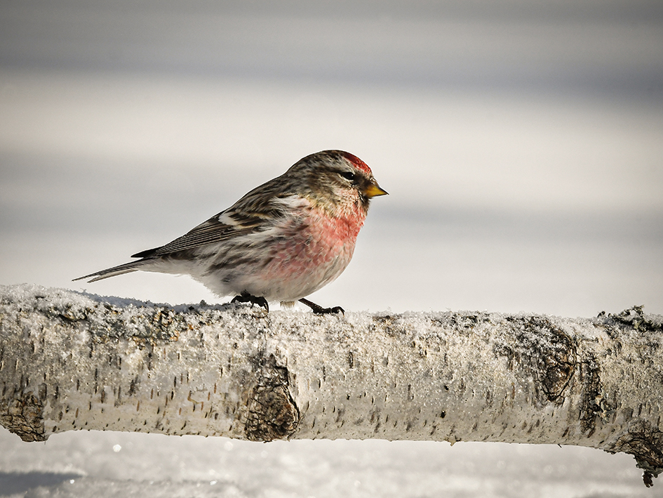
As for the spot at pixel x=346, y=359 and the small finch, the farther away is the small finch.
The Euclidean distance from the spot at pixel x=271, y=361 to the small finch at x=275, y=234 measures 7.0 cm.
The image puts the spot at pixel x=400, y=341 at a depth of 28.8 cm.
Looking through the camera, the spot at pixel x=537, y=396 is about 28.8 cm away.
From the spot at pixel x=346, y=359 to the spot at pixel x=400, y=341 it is 1.9 cm.
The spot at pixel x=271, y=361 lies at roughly 27.8 cm from the camera.
